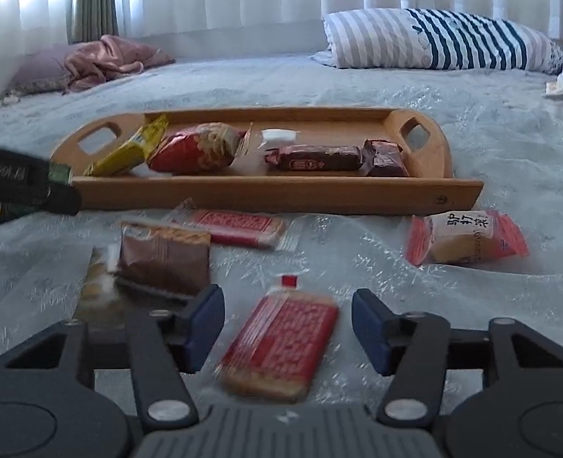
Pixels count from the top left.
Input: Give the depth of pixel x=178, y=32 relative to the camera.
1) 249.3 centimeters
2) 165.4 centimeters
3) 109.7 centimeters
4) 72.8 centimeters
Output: 2)
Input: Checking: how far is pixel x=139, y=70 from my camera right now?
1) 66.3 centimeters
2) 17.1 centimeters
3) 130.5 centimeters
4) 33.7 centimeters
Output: 3)
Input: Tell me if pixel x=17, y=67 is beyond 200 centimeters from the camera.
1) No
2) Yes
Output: 1)
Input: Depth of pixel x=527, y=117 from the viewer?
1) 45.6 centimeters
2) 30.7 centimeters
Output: 1)
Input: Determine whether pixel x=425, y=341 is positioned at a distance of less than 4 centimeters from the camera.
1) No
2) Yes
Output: 1)
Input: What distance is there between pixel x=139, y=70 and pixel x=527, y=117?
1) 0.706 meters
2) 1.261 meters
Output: 2)
